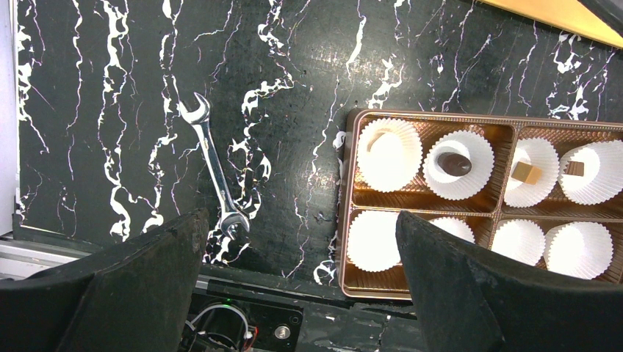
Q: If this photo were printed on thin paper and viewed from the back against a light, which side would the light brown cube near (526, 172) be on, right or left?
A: left
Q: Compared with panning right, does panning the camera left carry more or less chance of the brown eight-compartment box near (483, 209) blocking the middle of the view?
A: less
